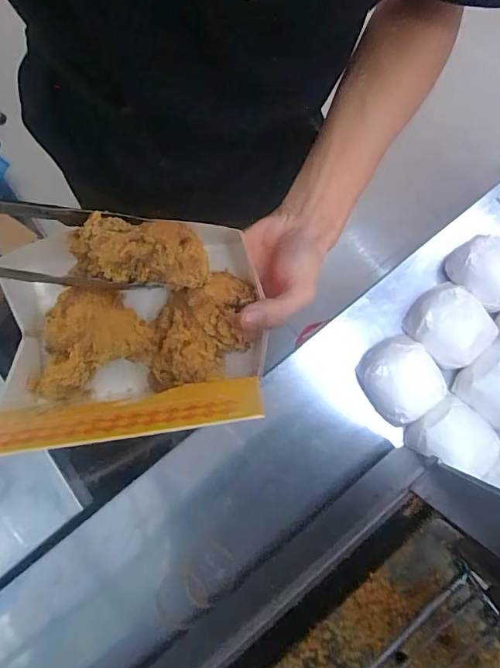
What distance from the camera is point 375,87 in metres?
0.34

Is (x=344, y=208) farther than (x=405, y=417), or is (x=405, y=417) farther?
(x=405, y=417)

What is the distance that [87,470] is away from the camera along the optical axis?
53.8 cm

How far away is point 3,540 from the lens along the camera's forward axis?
1.724ft

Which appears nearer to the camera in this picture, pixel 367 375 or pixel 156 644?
pixel 367 375

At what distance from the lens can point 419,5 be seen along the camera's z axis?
1.047 ft

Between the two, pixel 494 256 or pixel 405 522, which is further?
pixel 494 256

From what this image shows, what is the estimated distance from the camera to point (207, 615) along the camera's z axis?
50.2 centimetres

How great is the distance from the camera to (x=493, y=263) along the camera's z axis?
1.576ft

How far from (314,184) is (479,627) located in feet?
1.11

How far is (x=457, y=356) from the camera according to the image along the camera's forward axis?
0.48m

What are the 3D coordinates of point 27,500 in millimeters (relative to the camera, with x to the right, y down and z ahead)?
(-235, 165, 528)

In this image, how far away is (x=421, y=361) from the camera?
49.1 centimetres

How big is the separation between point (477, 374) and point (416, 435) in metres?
0.09

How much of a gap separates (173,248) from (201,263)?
22mm

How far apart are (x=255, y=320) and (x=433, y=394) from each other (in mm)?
282

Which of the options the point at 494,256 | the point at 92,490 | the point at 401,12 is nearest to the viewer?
the point at 401,12

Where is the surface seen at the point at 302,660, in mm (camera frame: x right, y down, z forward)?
(42, 235, 383)

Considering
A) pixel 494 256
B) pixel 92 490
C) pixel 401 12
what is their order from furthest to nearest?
pixel 92 490
pixel 494 256
pixel 401 12

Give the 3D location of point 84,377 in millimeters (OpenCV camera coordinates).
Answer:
(-119, 25, 341)

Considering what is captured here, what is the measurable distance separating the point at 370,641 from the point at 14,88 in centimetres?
234.1

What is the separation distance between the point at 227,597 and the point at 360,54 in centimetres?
53.8

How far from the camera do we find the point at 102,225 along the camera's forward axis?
0.885 ft
